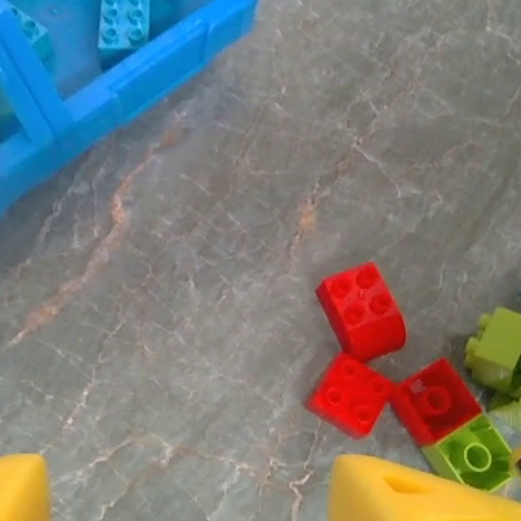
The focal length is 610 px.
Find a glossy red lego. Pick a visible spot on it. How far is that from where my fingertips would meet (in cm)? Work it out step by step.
Where the fingertips would meet: at (187, 481), depth: about 9.4 cm
Glossy red lego: at (363, 314), depth: about 31.9 cm
Forward = object depth - fingertip depth = 31.9 - 9.4 = 22.5 cm
Right of the fingertips: about 9.6 cm
Down from the fingertips: about -0.5 cm
Distance = sqrt(forward^2 + right^2 + down^2) = sqrt(22.5^2 + 9.6^2 + (-0.5)^2) = 24.5 cm
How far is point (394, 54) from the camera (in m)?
0.41
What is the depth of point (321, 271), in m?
0.35
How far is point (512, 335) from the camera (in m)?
0.30
